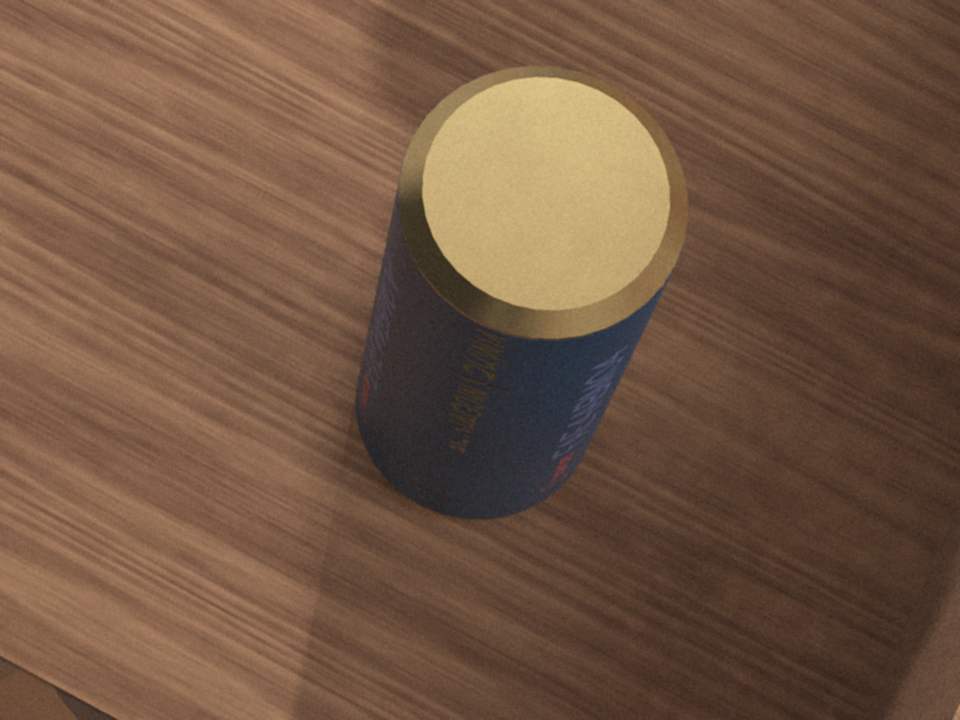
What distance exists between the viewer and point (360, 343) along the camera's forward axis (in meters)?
0.666

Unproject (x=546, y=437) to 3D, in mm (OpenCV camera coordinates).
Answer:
(13, 15, 596)

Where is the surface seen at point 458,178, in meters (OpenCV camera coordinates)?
(-0.004, -0.033, 0.536)

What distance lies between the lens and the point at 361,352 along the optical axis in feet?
2.183

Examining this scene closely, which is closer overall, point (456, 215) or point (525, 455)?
point (456, 215)

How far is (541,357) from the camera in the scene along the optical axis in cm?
54.3

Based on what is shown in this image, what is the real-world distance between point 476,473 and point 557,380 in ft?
0.210

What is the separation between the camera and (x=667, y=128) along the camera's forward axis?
69.0 centimetres

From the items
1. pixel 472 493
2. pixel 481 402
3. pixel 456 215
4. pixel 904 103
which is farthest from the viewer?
pixel 904 103

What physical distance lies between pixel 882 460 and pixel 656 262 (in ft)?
0.497

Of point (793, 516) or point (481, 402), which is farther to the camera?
point (793, 516)

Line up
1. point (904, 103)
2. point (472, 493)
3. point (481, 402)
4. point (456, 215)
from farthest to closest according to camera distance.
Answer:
1. point (904, 103)
2. point (472, 493)
3. point (481, 402)
4. point (456, 215)

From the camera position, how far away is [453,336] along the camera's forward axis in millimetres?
546

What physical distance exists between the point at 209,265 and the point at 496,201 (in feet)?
0.483

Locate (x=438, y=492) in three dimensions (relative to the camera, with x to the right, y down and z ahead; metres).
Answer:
(-0.009, 0.028, 0.637)

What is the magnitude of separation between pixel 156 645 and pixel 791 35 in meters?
0.207

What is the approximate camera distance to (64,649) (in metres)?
0.638

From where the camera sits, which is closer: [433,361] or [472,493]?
[433,361]

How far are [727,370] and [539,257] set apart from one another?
0.148 m

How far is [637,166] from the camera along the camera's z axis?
21.28 inches

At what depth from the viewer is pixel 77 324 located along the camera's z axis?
0.661m

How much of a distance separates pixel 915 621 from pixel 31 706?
7.50 inches

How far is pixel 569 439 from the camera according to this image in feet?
1.993
